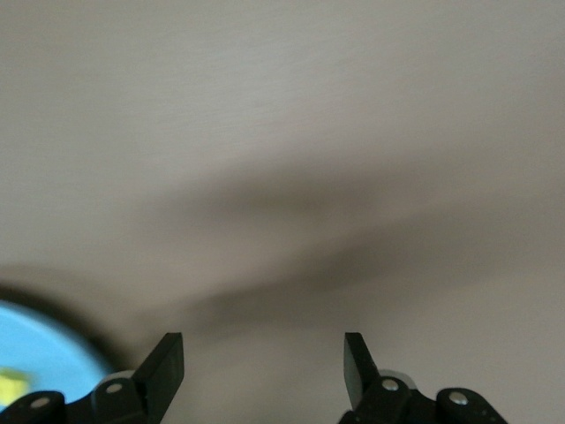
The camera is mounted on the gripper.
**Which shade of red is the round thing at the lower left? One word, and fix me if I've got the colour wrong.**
Blue

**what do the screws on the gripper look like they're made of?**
Metal, by the look

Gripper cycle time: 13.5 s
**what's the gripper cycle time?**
The gripper cycle time is 13.5 s.

**wrist camera vertical offset from the tool axis to the blue plate at (40,349)
Tell me briefly.**
Should be 2.3 centimetres down.

**Compute the distance along the gripper's forward axis from the finger tips to the blue plate at (40,349). Tell me briefly.**
Roughly 4.0 centimetres ahead of the tips.

**To get my fingers lined up with the blue plate at (40,349), which way and how far do I move sideways? Tell me briefly.**
Looks like 13.9 centimetres to the left.

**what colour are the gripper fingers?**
The gripper fingers are black.

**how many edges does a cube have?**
A cube has 12 edges.

